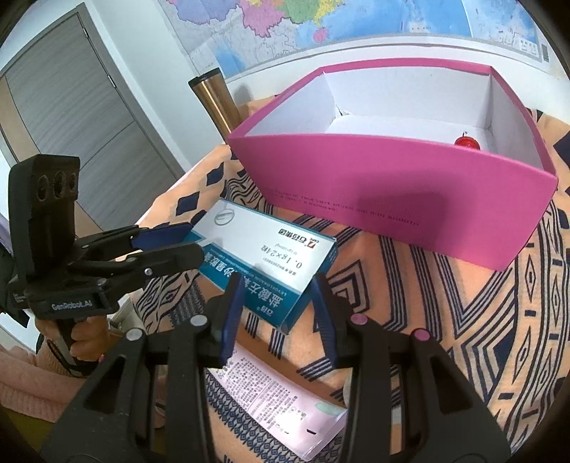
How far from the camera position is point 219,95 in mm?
437

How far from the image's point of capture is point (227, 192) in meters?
0.34

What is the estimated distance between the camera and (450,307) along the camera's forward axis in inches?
4.60

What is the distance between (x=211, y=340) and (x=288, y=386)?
86mm

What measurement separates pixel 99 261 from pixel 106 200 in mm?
1371

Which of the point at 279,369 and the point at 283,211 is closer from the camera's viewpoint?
the point at 279,369

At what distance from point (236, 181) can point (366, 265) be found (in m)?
0.25

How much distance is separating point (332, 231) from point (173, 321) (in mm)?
203

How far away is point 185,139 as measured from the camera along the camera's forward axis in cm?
112.4

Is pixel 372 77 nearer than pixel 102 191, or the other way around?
pixel 372 77

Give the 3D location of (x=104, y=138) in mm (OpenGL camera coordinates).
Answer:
(-1045, 523, -956)

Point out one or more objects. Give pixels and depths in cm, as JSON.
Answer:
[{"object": "pink box", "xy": [410, 192], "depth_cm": 12.9}, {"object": "medicine box", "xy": [271, 256], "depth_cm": 13.9}, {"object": "pink printed packet", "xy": [278, 395], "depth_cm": 11.2}]

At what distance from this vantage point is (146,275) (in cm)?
11.6

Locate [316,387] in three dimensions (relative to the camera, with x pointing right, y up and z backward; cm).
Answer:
(2.9, -11.7, -12.3)

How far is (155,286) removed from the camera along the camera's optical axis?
26.5cm

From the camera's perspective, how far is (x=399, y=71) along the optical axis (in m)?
0.23

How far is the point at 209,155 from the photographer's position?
521 mm

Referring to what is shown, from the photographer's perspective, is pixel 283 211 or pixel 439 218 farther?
pixel 283 211
